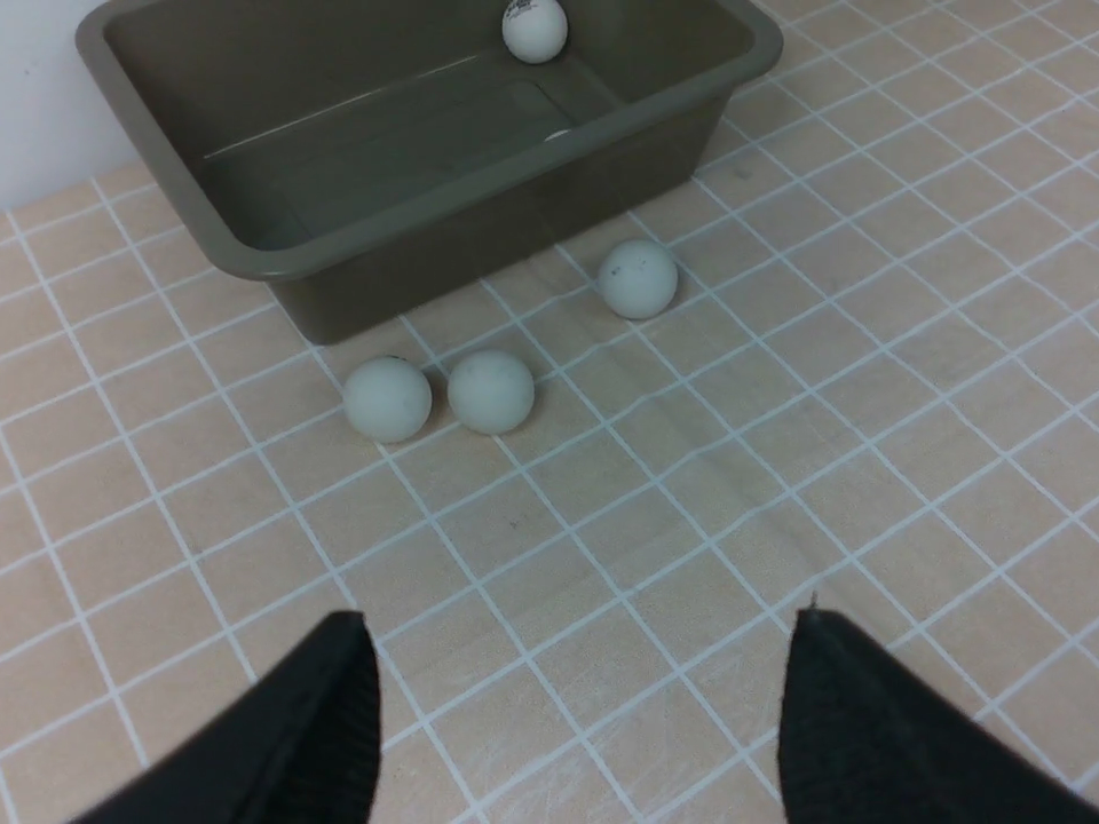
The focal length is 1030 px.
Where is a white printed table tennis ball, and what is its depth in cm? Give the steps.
Pixel: (388, 390)
Endpoints: (344, 399), (432, 399)
Size in the image = 432 − 344 = 88 px
Actual size ≈ 3.9 cm
Depth = focal length × actual size / size in the image = 1030 × 3.9 / 88 = 45.6 cm
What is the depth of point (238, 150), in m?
0.60
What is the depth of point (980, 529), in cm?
45.9
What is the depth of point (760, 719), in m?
0.41
